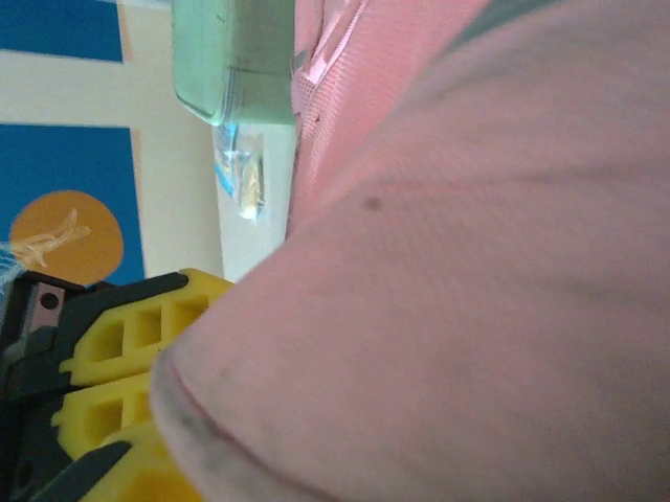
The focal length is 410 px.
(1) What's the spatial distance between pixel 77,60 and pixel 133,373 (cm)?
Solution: 75.8 cm
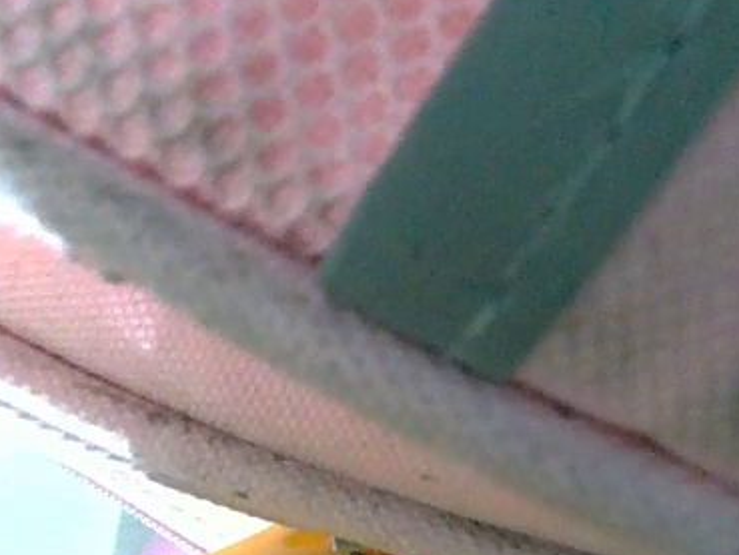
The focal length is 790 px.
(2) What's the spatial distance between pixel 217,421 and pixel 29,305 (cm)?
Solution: 1.7 cm
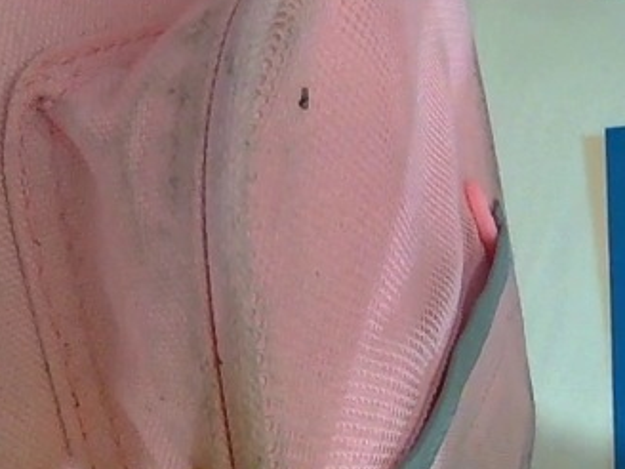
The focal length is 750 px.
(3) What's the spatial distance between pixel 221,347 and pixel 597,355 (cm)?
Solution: 54.6 cm
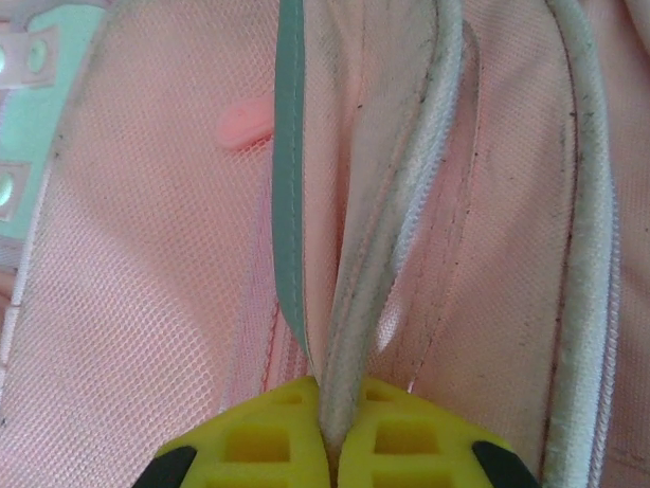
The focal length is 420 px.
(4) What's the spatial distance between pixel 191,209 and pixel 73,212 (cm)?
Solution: 3.9 cm
